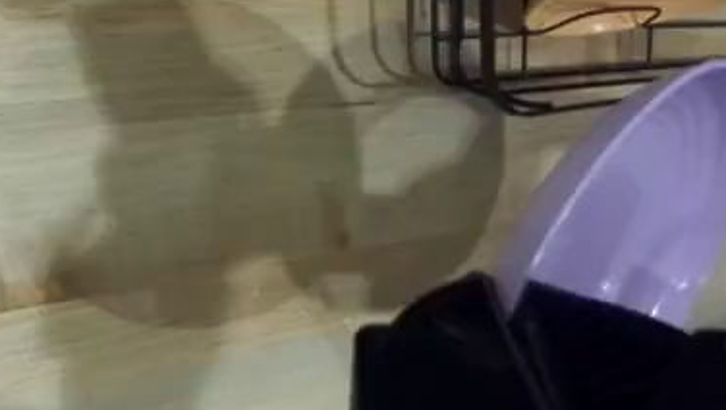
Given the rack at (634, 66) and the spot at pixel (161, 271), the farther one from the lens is the rack at (634, 66).
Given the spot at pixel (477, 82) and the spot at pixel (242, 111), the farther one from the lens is the spot at pixel (477, 82).
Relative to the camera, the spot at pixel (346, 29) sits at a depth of 17.2 inches.
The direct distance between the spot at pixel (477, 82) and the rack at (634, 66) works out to 5.7 inches.
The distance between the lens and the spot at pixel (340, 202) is 17.8 inches.
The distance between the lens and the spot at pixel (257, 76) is 16.3 inches.
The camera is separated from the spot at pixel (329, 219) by 17.7 inches.
